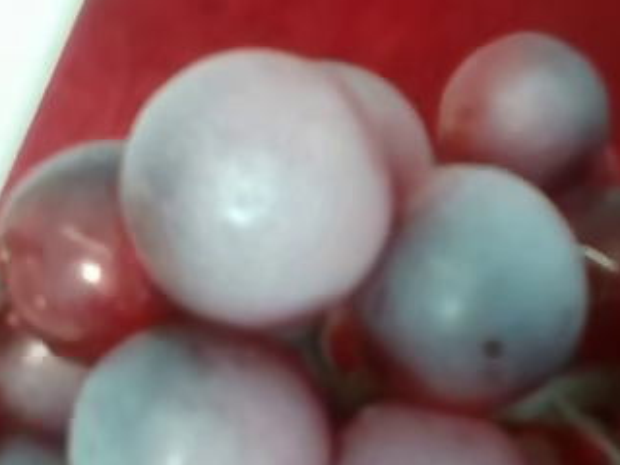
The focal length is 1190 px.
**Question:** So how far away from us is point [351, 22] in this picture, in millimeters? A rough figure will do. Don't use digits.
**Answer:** Five hundred seventy millimetres.

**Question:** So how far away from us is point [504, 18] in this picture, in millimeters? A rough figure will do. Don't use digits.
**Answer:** Five hundred eleven millimetres.

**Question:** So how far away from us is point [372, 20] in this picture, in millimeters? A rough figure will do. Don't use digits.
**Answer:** Five hundred sixty-one millimetres.

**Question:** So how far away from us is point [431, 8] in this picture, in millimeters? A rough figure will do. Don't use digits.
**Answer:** Five hundred thirty-nine millimetres.

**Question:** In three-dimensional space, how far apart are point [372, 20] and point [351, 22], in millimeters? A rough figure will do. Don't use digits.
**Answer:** Thirteen millimetres.

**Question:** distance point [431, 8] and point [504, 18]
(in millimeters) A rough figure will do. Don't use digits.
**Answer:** Forty-one millimetres.

